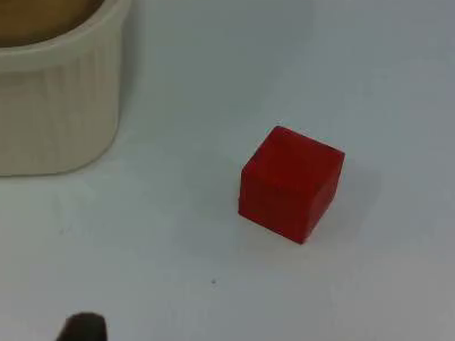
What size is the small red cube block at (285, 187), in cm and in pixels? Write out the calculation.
Actual size ≈ 6.7 cm
Edges: (267, 227), (309, 137)
Apparent size = √((309 - 267)² + (227 - 137)²) = 99 px
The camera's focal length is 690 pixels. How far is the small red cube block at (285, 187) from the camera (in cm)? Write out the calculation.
Depth = focal length × actual size / apparent size = 690 × 6.7 / 99 = 46.7 cm
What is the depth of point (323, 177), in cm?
43.6
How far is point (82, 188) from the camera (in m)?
0.506
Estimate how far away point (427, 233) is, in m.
0.461
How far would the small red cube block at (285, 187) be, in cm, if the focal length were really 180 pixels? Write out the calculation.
Depth = focal length × actual size / apparent size = 180 × 6.7 / 99 = 12.2 cm
